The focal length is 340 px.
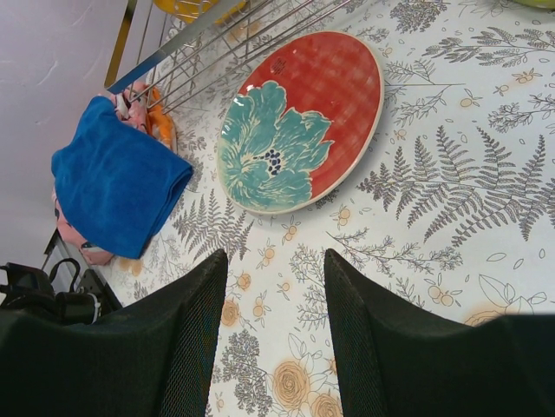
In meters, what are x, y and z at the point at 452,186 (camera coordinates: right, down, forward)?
(0.140, -0.021, 0.272)

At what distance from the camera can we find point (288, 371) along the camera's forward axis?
12.34 inches

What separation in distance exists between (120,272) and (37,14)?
48.0cm

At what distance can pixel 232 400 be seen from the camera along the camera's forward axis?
341mm

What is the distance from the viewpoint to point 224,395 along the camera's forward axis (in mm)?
350

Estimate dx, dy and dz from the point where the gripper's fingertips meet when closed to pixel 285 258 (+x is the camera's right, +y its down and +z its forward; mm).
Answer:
(10, 28, 204)

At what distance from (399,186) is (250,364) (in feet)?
0.739

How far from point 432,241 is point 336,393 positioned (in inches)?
5.79

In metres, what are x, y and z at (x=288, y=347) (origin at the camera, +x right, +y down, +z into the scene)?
(0.010, 0.127, 0.321)

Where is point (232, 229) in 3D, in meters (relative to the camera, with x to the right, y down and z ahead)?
(-0.054, 0.021, 0.413)

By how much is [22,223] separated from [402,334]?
0.850m

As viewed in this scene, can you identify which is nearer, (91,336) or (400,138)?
(91,336)

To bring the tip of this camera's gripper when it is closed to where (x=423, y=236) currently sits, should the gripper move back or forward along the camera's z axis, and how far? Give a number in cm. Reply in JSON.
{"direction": "forward", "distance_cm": 12.5}

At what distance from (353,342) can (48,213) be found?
0.819 m

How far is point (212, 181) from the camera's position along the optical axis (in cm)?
46.6

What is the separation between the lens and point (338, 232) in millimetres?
324

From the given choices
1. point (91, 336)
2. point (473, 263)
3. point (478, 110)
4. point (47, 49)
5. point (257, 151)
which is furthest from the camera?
point (47, 49)

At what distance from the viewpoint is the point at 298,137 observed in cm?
37.6

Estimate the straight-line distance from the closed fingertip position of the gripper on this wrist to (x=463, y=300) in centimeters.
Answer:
17.2

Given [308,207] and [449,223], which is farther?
[308,207]

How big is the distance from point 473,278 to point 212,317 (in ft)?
0.686

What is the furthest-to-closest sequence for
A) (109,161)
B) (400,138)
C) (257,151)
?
(109,161) → (257,151) → (400,138)

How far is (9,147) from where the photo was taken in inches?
25.18

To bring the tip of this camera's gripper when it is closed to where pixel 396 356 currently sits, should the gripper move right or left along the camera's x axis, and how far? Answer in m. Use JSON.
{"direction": "right", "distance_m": 0.022}

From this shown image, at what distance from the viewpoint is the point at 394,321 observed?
0.073 meters

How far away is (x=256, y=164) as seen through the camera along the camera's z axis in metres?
0.401

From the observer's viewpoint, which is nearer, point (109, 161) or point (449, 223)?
point (449, 223)
